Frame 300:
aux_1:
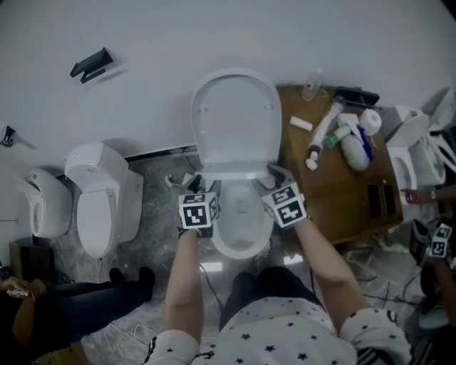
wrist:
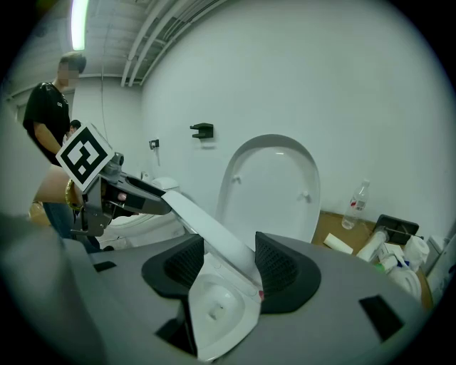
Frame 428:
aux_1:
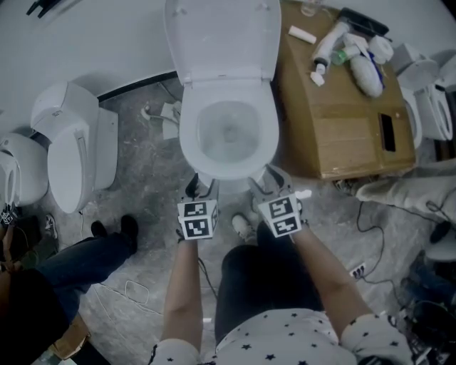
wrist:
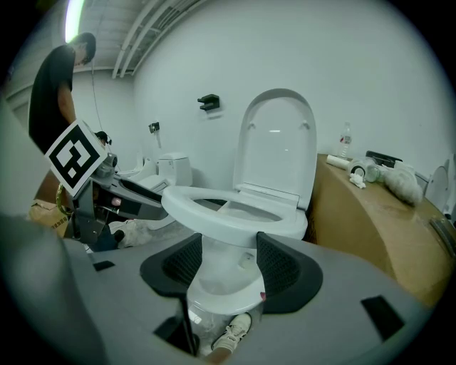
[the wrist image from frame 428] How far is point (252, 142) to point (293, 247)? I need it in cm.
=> about 53.4 cm
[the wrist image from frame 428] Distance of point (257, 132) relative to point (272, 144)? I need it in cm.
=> about 10.0 cm
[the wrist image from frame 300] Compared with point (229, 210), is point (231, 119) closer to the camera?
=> nope
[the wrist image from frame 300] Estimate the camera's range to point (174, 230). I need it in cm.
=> about 102.1 cm
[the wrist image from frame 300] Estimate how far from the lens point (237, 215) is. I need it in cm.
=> about 44.4 cm
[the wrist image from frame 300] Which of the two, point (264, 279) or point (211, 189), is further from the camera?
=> point (211, 189)
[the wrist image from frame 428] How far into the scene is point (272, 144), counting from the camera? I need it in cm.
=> about 47.6 cm
